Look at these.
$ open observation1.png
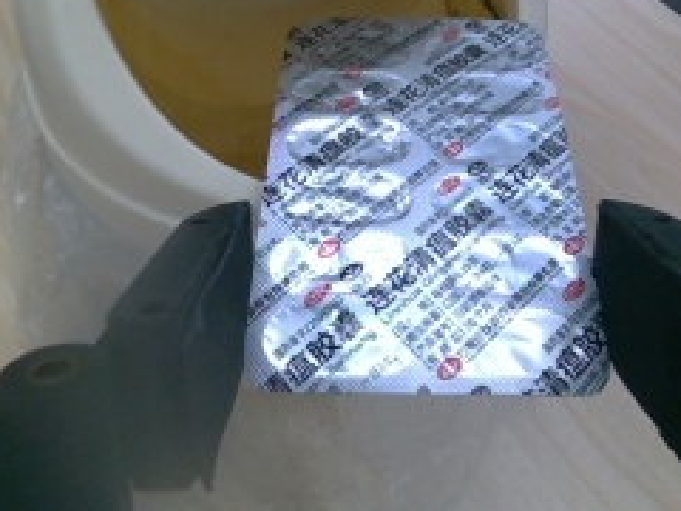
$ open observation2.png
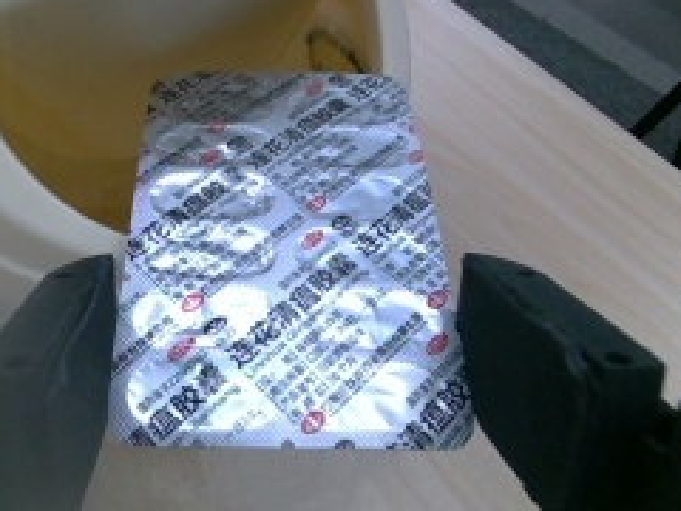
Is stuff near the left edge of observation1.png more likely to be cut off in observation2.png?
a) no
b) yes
b
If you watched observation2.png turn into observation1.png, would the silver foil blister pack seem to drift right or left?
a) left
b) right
b
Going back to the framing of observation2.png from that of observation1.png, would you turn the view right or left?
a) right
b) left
a
